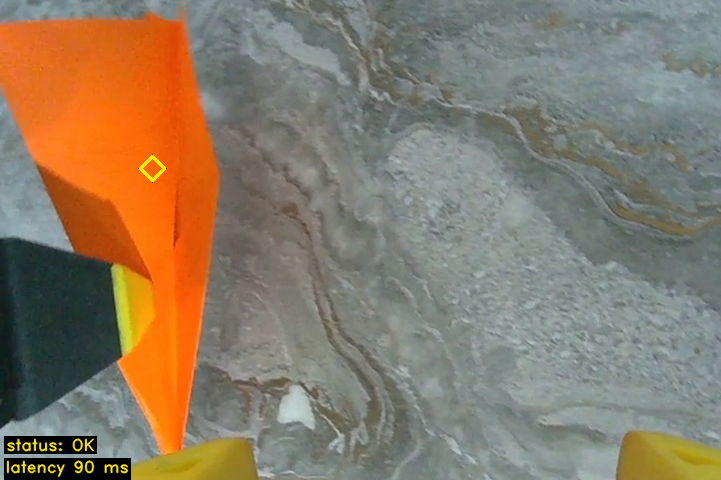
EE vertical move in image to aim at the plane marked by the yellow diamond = Up
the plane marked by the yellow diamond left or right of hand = Left
